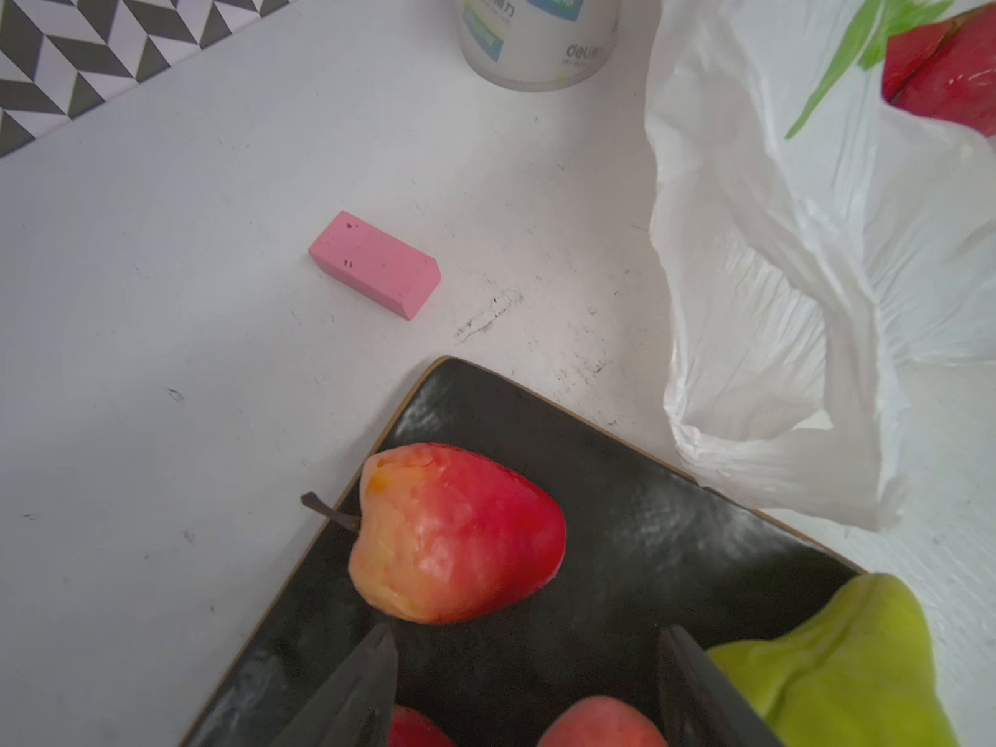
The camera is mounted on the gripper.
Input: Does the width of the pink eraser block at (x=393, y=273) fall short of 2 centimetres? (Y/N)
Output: N
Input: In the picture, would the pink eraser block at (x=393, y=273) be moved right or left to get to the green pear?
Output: Right
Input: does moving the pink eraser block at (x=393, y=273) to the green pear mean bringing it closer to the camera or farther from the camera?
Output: Closer
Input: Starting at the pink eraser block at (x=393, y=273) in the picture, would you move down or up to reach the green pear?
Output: Down
